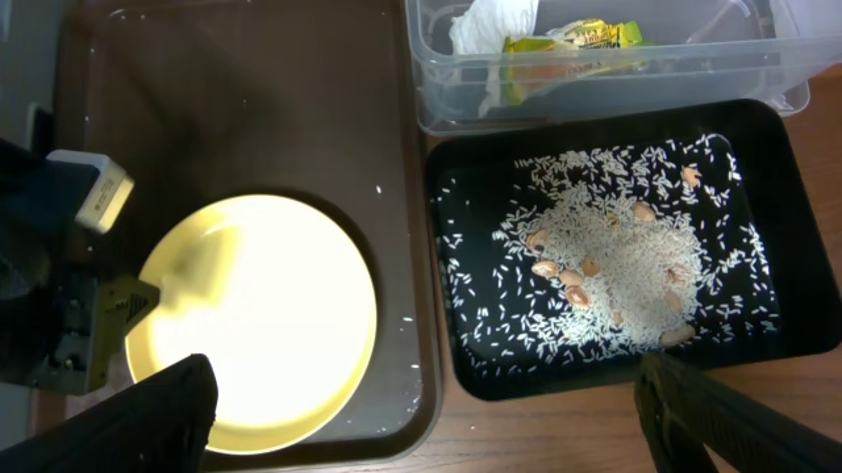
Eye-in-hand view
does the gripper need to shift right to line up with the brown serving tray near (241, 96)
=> No
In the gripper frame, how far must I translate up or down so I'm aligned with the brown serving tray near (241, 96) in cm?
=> up 2.7
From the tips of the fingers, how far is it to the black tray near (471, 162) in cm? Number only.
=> 27.3
